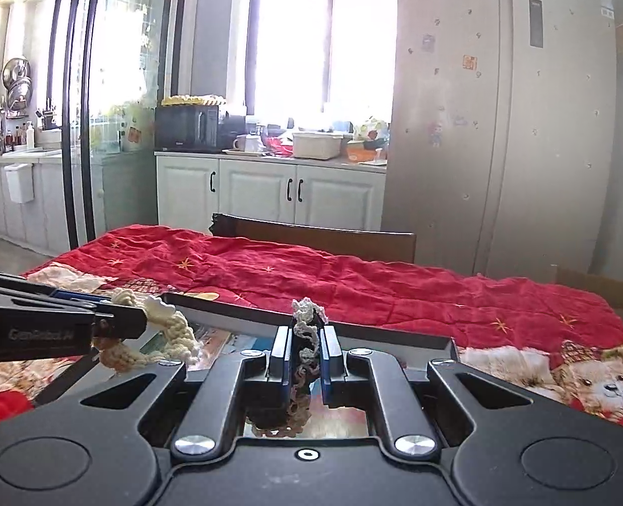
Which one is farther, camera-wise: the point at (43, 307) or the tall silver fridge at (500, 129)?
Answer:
tall silver fridge at (500, 129)
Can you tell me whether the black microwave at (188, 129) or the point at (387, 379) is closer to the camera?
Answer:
point at (387, 379)
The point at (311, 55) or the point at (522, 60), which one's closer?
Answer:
point at (522, 60)
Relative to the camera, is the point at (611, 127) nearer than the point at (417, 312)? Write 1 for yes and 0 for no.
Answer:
0
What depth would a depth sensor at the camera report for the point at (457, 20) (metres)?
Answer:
1.107
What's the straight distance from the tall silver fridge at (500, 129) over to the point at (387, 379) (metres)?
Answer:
1.385
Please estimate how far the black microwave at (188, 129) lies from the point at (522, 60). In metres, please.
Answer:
1.719
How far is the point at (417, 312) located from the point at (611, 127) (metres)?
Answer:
1.295
